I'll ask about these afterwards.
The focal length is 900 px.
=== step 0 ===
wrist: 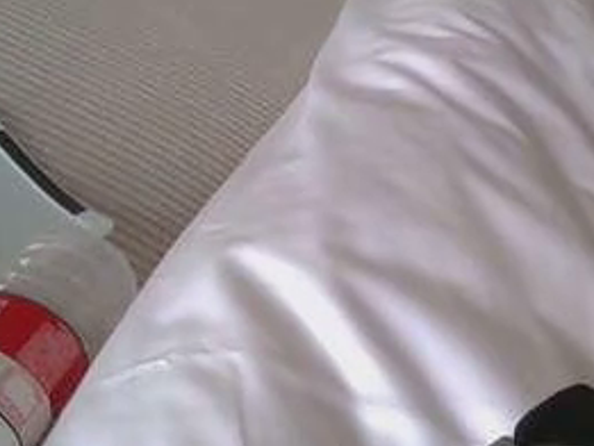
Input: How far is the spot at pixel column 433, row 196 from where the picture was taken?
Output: 15.9 in
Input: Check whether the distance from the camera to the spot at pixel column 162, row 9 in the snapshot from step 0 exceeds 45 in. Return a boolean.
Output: false
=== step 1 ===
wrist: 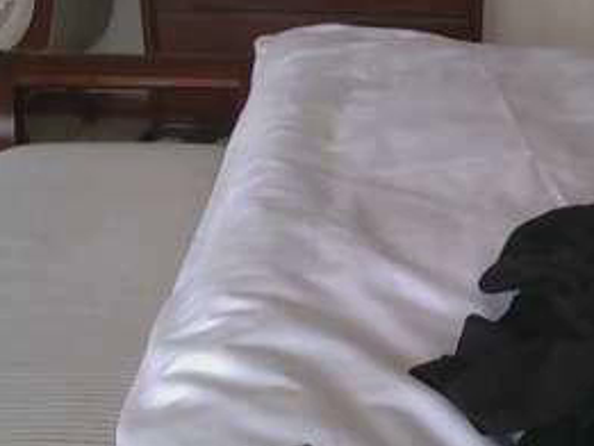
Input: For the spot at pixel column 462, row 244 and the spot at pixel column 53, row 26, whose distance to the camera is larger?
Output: the spot at pixel column 53, row 26
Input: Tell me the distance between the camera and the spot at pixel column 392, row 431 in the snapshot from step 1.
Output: 18.6 in
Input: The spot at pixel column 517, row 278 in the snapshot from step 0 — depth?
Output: 14.8 in
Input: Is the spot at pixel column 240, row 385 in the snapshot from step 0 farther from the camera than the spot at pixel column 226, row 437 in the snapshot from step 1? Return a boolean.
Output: false
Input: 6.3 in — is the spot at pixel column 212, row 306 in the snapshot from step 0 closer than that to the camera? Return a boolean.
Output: false
